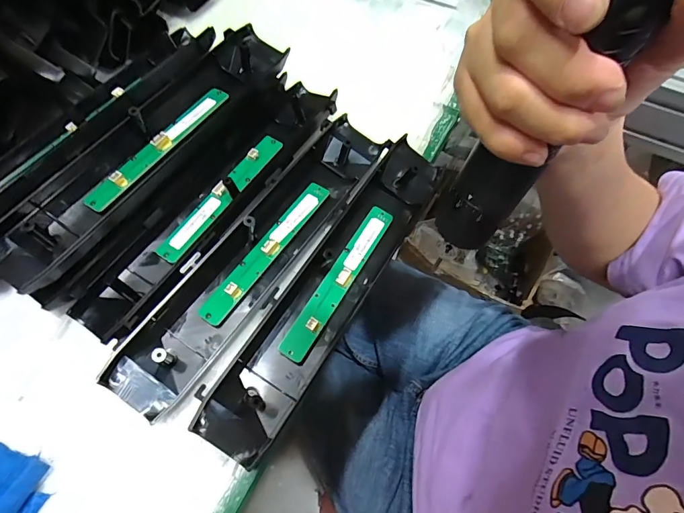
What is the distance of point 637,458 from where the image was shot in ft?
0.656

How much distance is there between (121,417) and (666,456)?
12.08 inches

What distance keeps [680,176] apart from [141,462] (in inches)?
17.53

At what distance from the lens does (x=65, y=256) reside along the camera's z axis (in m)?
0.271

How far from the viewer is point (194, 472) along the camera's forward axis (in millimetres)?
252

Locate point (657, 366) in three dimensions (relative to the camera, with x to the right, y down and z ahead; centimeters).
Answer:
(16.7, 5.8, 21.2)

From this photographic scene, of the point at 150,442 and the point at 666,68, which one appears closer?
the point at 666,68

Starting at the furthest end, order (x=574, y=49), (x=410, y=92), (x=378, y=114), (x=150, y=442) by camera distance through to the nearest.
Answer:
(x=378, y=114) > (x=410, y=92) > (x=150, y=442) > (x=574, y=49)

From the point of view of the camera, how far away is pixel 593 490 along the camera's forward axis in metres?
0.209

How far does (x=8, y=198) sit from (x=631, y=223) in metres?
0.454

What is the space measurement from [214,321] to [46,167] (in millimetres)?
158

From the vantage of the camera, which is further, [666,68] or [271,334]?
[271,334]

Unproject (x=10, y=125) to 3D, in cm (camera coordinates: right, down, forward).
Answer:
(-27.0, -10.7, 32.7)

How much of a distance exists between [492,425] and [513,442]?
0.043 meters

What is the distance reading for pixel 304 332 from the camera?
281mm

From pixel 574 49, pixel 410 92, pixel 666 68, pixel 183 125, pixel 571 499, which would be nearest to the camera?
pixel 574 49

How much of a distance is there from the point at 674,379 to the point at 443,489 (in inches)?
8.35

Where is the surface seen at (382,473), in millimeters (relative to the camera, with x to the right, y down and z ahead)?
(41, 219, 403)

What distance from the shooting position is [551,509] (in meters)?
0.221

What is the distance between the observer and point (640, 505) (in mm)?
186

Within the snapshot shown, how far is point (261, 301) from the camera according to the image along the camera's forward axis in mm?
294

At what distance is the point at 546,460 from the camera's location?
25.0 cm

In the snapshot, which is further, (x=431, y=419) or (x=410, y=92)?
(x=410, y=92)
